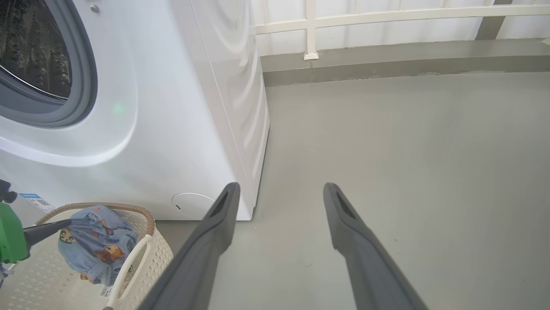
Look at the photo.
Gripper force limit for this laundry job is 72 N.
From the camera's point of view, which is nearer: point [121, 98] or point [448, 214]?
point [121, 98]
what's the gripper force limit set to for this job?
The gripper force limit is 72 N.
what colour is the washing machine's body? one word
White
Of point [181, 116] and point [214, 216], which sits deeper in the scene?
point [181, 116]
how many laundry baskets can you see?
There is one laundry basket.
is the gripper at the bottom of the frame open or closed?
The gripper is open.
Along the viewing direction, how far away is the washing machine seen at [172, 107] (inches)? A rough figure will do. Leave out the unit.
10
